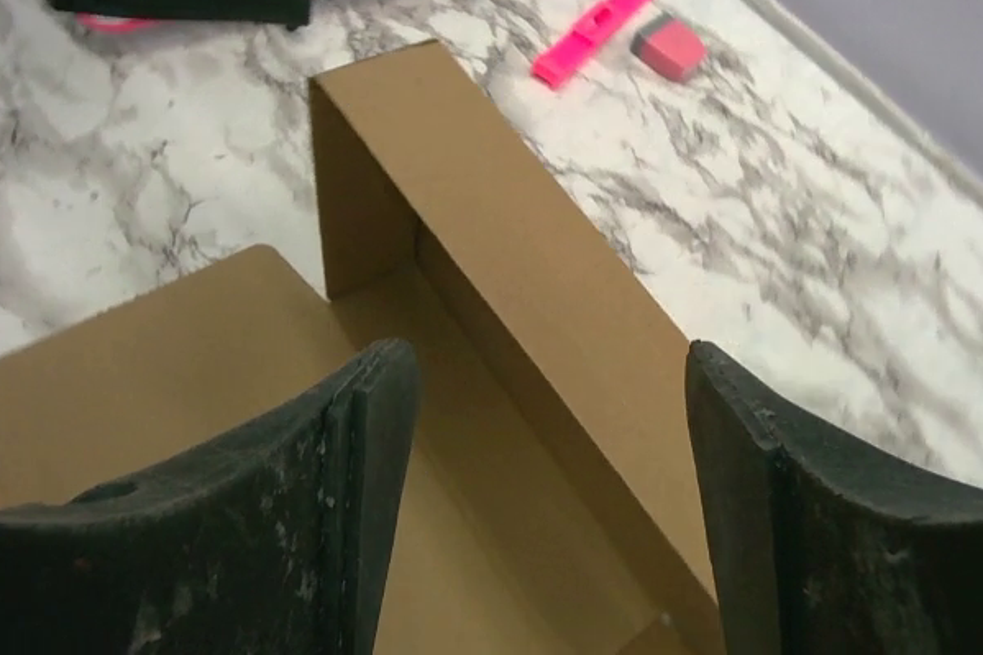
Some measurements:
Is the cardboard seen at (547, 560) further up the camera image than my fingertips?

No.

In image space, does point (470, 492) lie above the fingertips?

No.

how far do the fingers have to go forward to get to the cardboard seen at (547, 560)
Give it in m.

I'd say 0.044 m.

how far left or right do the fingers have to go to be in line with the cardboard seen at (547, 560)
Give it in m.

Estimate: 0.009 m to the left.

